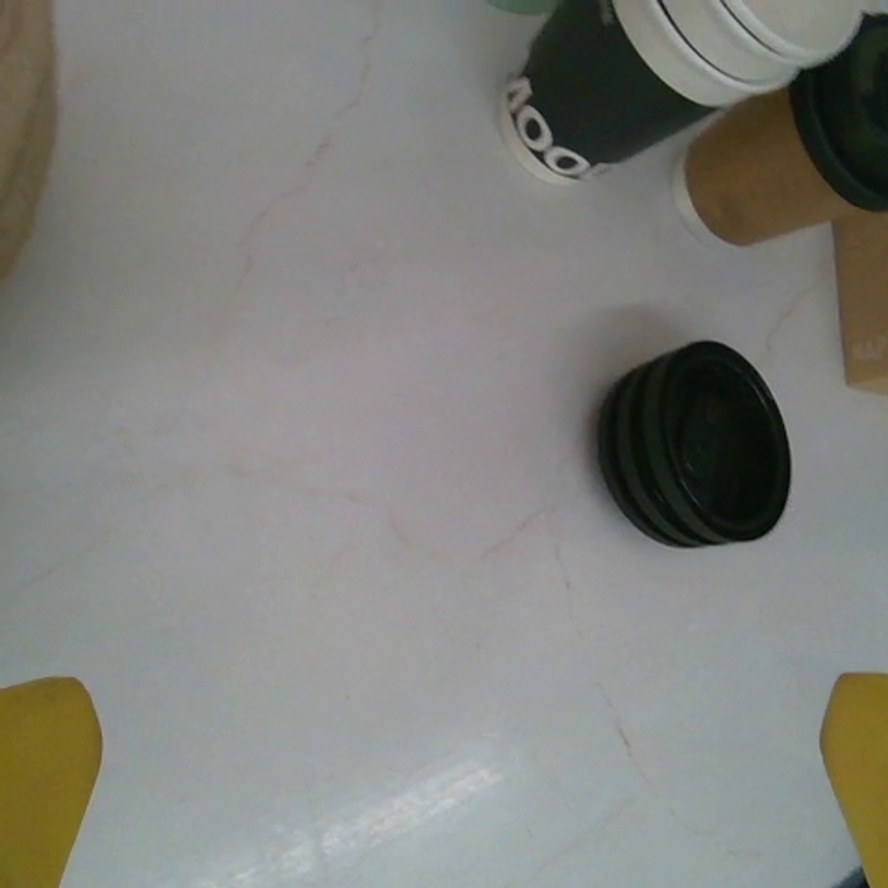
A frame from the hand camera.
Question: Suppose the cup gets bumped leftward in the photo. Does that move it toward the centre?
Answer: yes

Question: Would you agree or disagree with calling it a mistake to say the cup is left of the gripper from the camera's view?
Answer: agree

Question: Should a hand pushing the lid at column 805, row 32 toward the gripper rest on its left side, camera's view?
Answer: no

